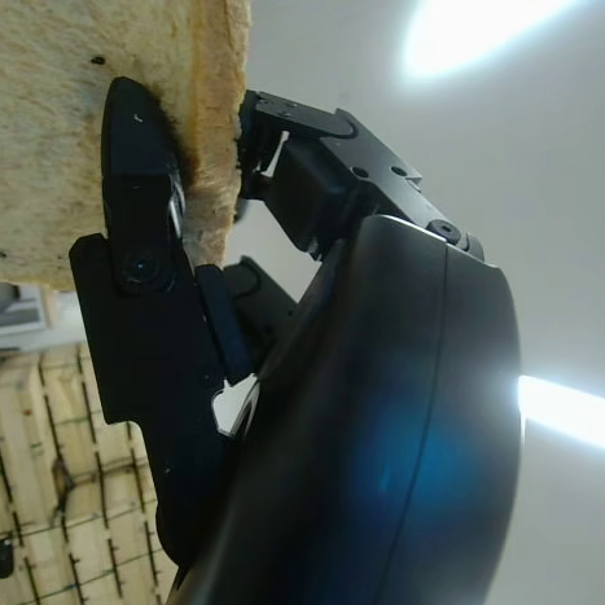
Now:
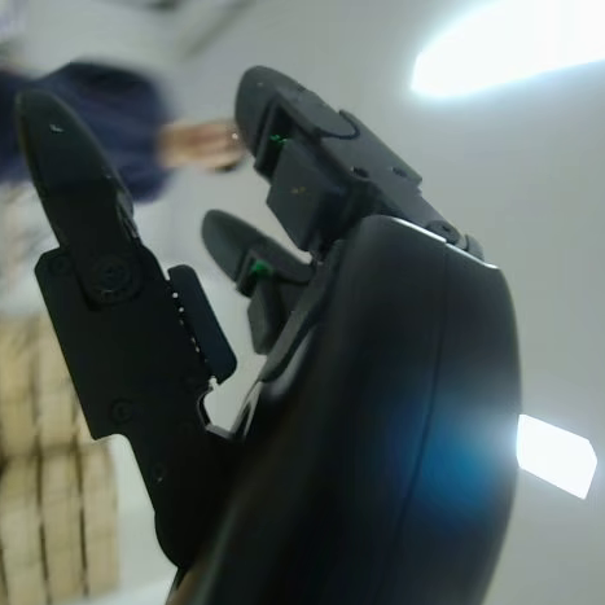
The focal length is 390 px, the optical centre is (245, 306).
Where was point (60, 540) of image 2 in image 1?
[128, 552]
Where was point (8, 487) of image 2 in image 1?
[75, 505]
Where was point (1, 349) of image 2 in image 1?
[56, 372]
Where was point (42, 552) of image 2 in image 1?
[112, 564]
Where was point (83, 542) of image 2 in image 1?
[150, 552]
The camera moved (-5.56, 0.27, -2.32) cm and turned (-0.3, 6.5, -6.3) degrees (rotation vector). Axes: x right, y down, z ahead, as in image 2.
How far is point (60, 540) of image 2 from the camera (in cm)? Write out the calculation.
In image 1: (128, 552)
Lens distortion: small
Without the rotation = (128, 552) rotated by (0.3, -6.5, 6.3) degrees = (51, 543)
Disparity in x = 51 - 60 = -9 px, too small to triangulate
Depth ≈ 301.0 cm
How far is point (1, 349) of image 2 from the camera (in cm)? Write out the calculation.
In image 1: (56, 372)
Lens distortion: small
Without the rotation = (56, 372) rotated by (0.3, -6.5, 6.3) degrees = (-8, 349)
Disparity in x = -8 - 1 = -9 px, too small to triangulate
Depth ≈ 299.1 cm
